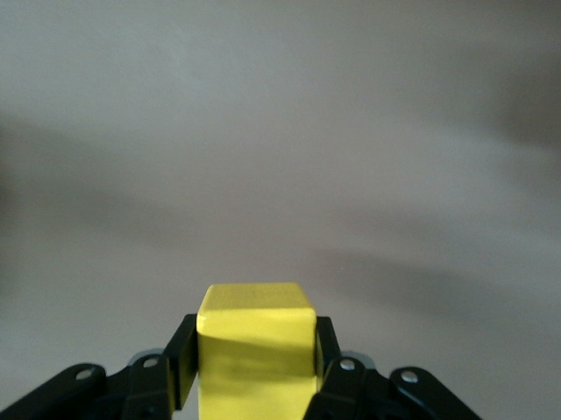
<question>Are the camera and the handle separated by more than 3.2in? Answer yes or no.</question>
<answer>Not visible.</answer>
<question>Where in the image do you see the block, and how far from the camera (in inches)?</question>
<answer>(x=255, y=346), 5.4in</answer>
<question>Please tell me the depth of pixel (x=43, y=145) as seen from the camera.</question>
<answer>Around 17.7in.</answer>
